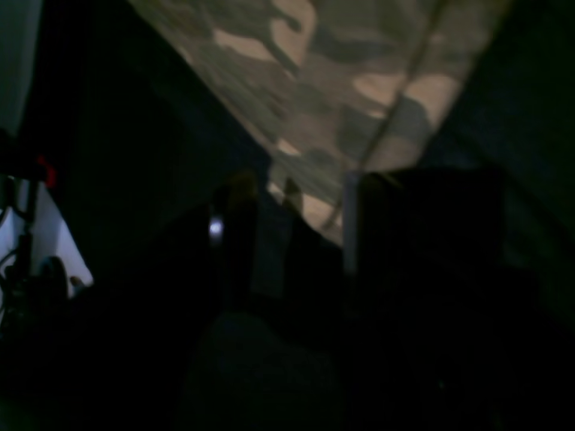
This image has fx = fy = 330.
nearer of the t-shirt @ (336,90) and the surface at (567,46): The surface at (567,46).
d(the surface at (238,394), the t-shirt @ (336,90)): 0.191 m.
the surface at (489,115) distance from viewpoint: 0.102 m.
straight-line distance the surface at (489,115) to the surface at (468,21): 0.030 m.
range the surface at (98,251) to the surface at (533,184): 0.382 m.
